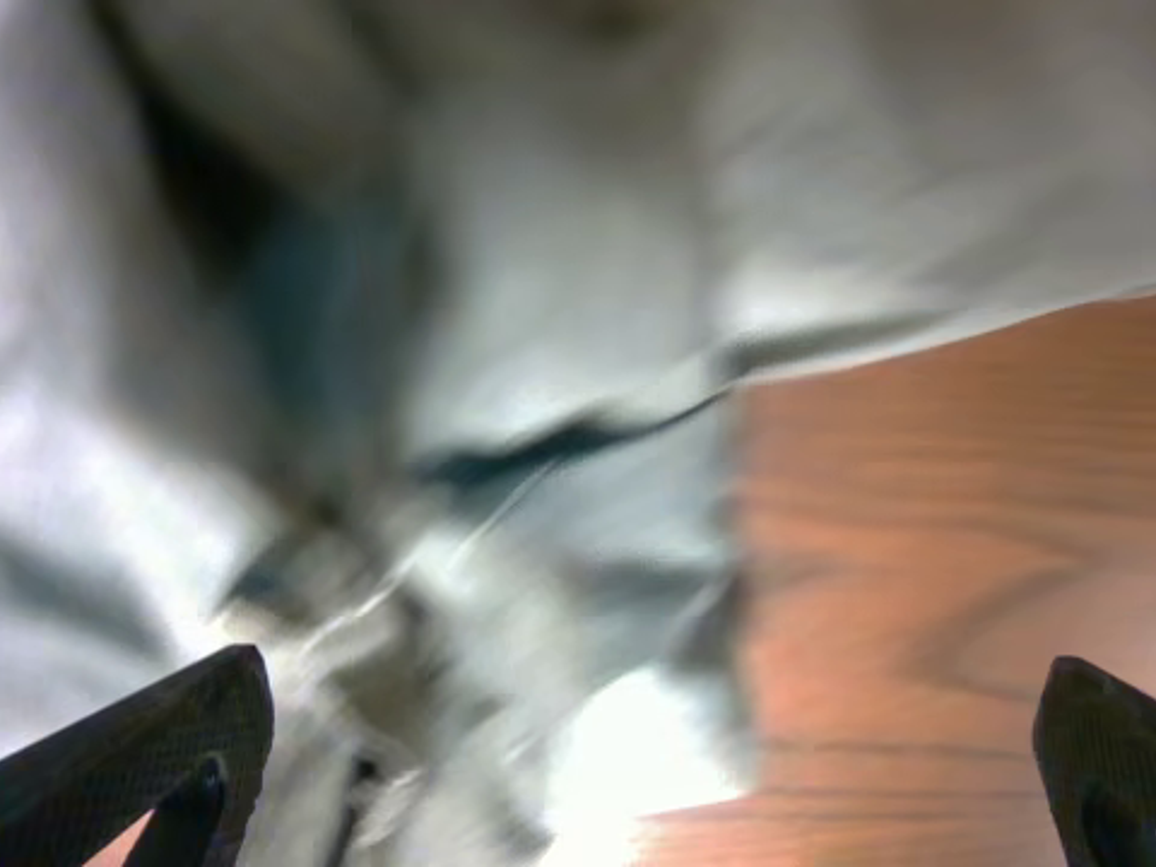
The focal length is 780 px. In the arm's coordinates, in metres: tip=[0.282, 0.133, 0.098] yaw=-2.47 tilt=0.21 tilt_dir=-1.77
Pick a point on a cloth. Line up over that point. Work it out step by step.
Cloth: pixel (357, 263)
Where the gripper would land: (584, 437)
Error right in the image ≈ -0.052 m
Error up in the image ≈ 0.045 m
Image right, in the arm's axes = (cos(yaw), sin(yaw)) = (cos(-2.47), sin(-2.47)) = (-0.783, -0.622)
Image up, in the arm's axes = (-sin(yaw), cos(yaw)) = (0.622, -0.783)
Move = error right × image right + error up × image up = -0.052 × (-0.783, -0.622) + 0.045 × (0.622, -0.783) = (0.069, -0.003) m
New position = tip + move = (0.282, 0.133) + (0.069, -0.003) = (0.351, 0.130) m
Length of the move = √(0.069² + (-0.003)²) = 0.069 m
Lined up before the move (within 0.02 m)? 0.069 ≥ 0.02, so no
